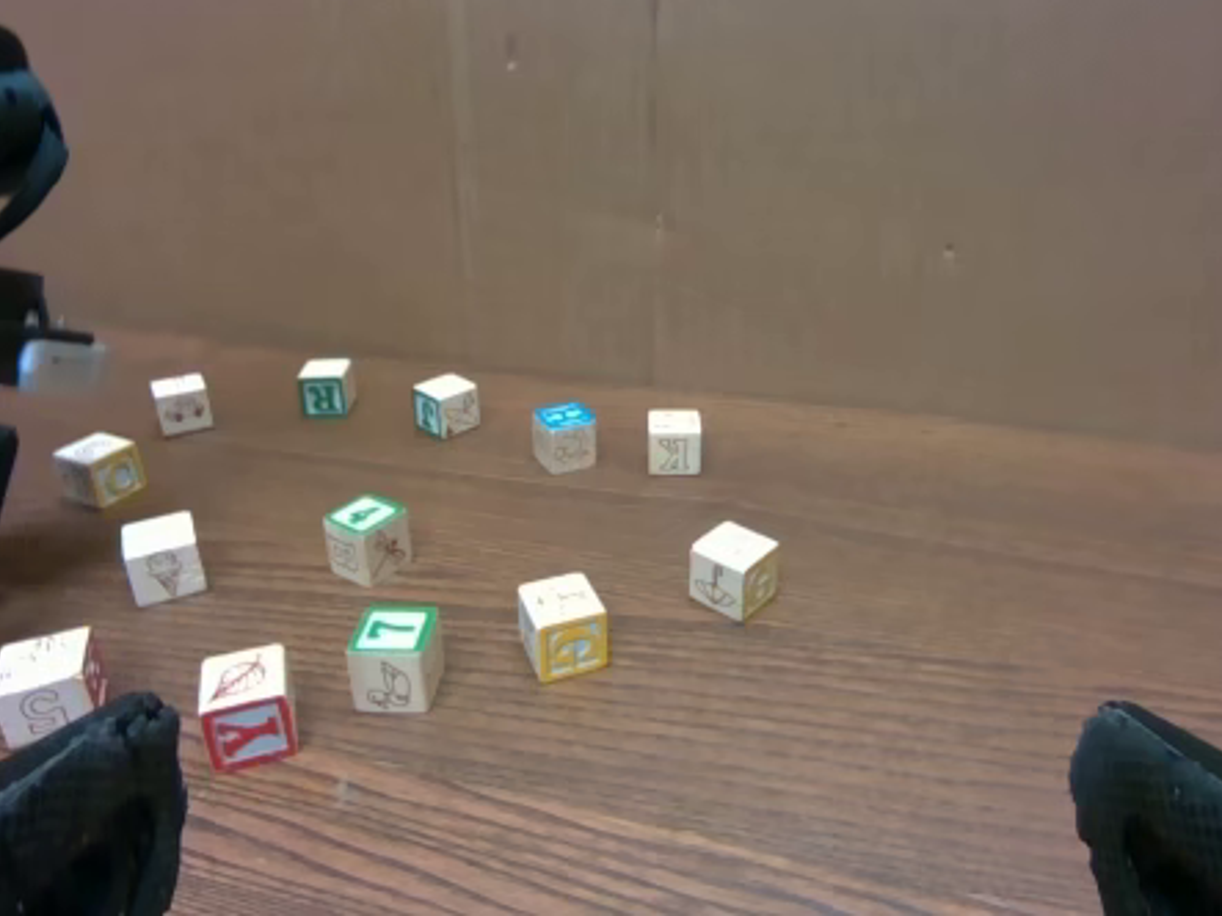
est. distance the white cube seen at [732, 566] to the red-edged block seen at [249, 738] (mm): 202
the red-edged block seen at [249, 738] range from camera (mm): 322
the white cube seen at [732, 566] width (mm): 39
